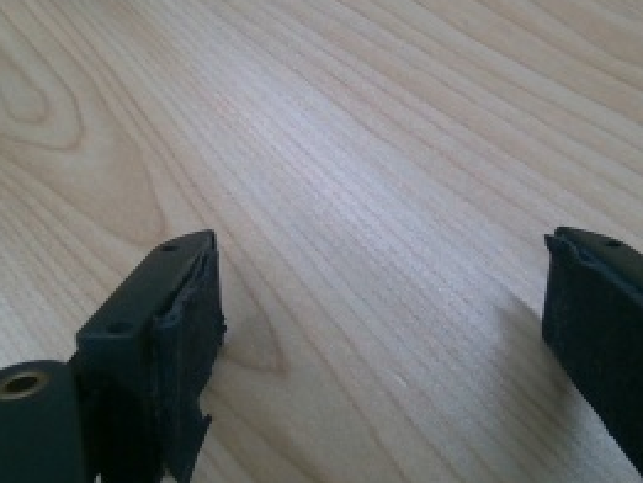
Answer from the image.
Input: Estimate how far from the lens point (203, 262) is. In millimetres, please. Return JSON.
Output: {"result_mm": 83}
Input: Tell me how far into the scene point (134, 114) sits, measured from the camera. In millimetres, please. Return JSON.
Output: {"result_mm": 138}
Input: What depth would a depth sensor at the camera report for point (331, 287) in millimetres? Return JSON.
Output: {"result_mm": 114}
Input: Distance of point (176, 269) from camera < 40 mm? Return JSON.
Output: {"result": false}
